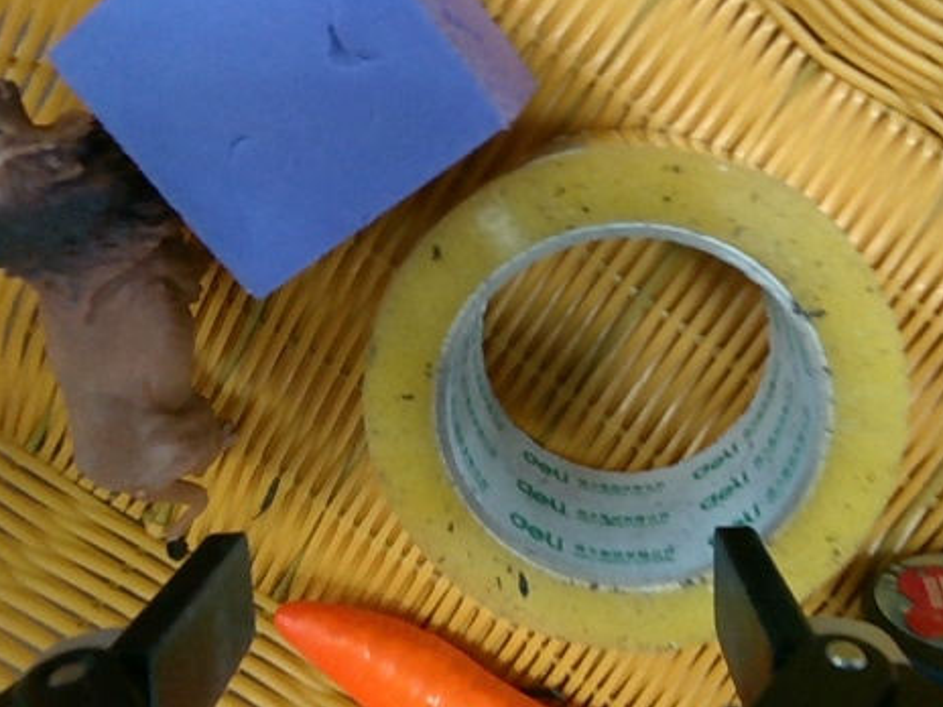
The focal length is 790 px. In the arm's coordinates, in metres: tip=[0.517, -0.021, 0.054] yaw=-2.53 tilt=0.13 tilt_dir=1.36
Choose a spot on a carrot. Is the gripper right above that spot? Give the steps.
Carrot: at (417, 683)
Spot straight below the gripper: (492, 514)
Error right in the image ≈ -0.026 m
Error up in the image ≈ -0.065 m
Image right, in the arm's axes = (cos(yaw), sin(yaw)) = (cos(-2.53), sin(-2.53)) = (-0.819, -0.574)
Image up, in the arm's axes = (-sin(yaw), cos(yaw)) = (0.574, -0.819)
Move = error right × image right + error up × image up = -0.026 × (-0.819, -0.574) + (-0.065) × (0.574, -0.819) = (-0.016, 0.068) m
Goal = tip + move = (0.517, -0.021) + (-0.016, 0.068) = (0.501, 0.047) m
Length of the move = √((-0.016)² + 0.068²) = 0.070 m
Lined up (within 0.02 m)? 0.070 ≥ 0.02, so no
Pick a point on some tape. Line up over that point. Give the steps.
Tape: at (580, 551)
Spot straight below the gripper: (492, 514)
Error right in the image ≈ 0.019 m
Error up in the image ≈ -0.012 m
Image right, in the arm's axes = (cos(yaw), sin(yaw)) = (cos(-2.53), sin(-2.53)) = (-0.819, -0.574)
Image up, in the arm's axes = (-sin(yaw), cos(yaw)) = (0.574, -0.819)
Move = error right × image right + error up × image up = 0.019 × (-0.819, -0.574) + (-0.012) × (0.574, -0.819) = (-0.022, -0.001) m
Goal = tip + move = (0.517, -0.021) + (-0.022, -0.001) = (0.495, -0.022) m
Length of the move = √((-0.022)² + (-0.001)²) = 0.022 m
Lined up before the move (within 0.02 m)? 0.022 ≥ 0.02, so no
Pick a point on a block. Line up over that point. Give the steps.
Block: at (299, 59)
Spot straight below the gripper: (492, 514)
Error right in the image ≈ -0.027 m
Error up in the image ≈ 0.097 m
Image right, in the arm's axes = (cos(yaw), sin(yaw)) = (cos(-2.53), sin(-2.53)) = (-0.819, -0.574)
Image up, in the arm's axes = (-sin(yaw), cos(yaw)) = (0.574, -0.819)
Move = error right × image right + error up × image up = -0.027 × (-0.819, -0.574) + 0.097 × (0.574, -0.819) = (0.078, -0.064) m
Goal = tip + move = (0.517, -0.021) + (0.078, -0.064) = (0.595, -0.085) m
Length of the move = √(0.078² + (-0.064)²) = 0.101 m
Lined up before the move (within 0.02 m)? 0.101 ≥ 0.02, so no
